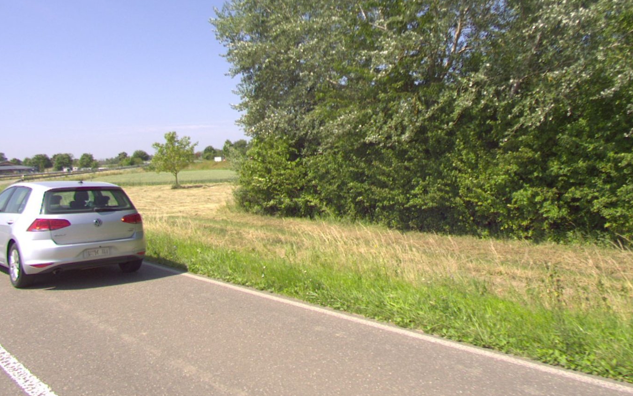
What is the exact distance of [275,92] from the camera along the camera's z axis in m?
20.1

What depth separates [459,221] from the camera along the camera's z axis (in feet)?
47.4

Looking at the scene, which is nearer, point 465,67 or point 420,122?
point 420,122

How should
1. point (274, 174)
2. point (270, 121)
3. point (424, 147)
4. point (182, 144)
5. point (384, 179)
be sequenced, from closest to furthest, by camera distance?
1. point (424, 147)
2. point (384, 179)
3. point (270, 121)
4. point (274, 174)
5. point (182, 144)

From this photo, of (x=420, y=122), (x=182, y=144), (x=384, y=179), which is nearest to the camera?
(x=420, y=122)

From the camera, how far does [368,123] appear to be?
14.7 m

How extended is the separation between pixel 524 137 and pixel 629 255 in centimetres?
359

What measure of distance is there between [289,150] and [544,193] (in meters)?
11.0

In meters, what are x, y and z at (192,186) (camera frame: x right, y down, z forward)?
(-16.07, -1.51, 60.17)

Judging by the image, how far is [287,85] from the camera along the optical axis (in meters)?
21.8

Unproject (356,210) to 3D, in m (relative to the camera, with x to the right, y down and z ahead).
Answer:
(1.54, 0.43, 17.73)

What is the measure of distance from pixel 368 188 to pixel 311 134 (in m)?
3.21

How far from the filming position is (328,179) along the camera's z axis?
17.6 meters

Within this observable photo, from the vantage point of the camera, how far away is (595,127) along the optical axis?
37.6ft

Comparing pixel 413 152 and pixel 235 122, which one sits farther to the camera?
pixel 235 122

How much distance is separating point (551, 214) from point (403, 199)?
4357mm

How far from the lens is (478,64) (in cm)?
1366

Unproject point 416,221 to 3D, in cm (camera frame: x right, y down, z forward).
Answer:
(326, 73, 1518)

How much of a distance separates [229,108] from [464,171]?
1184cm

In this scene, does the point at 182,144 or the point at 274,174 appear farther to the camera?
the point at 182,144

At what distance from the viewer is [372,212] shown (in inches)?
690

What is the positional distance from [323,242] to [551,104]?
25.2 ft

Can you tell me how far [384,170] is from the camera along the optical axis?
15.8 m
